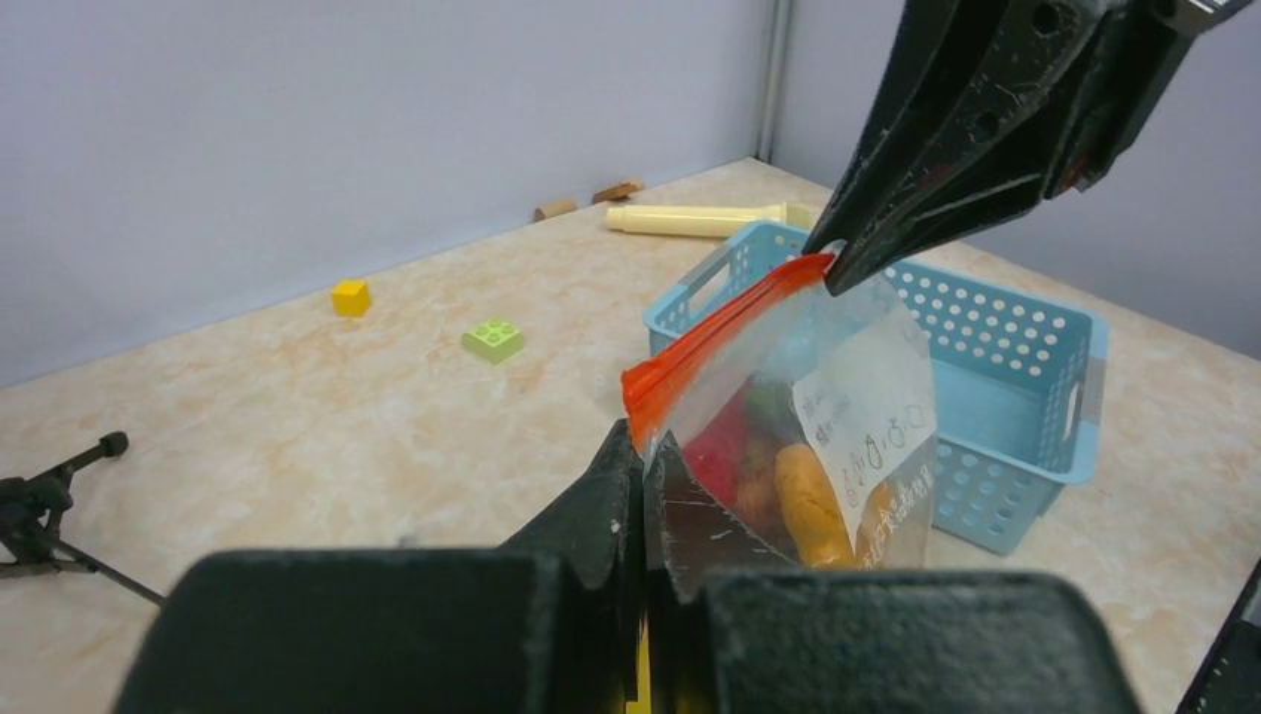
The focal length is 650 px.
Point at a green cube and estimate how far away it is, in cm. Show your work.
Pixel: (492, 341)
Edges: (472, 352), (518, 329)
Span in the image = √((518 - 472)² + (352 - 329)²) = 51 px
Actual span ≈ 4.6 cm
Distance from the camera = focal length × actual span / span in the image = 650 × 4.6 / 51 = 58.6 cm
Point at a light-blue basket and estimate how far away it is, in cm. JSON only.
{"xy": [1026, 372], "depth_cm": 53.2}
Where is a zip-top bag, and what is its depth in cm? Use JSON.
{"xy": [855, 424], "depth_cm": 23.9}
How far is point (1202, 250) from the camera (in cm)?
63.5
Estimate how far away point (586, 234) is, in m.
0.765
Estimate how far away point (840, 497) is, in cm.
21.5
